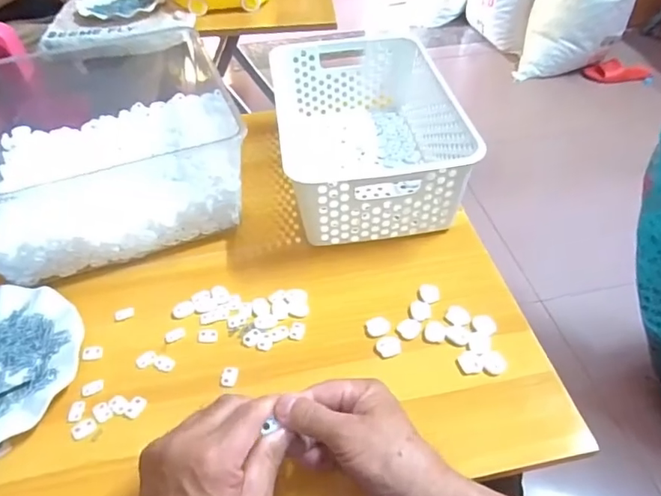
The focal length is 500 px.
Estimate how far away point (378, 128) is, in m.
0.590
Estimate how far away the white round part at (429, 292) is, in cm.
52.8
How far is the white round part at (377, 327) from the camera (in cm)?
50.4
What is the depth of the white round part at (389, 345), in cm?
48.9
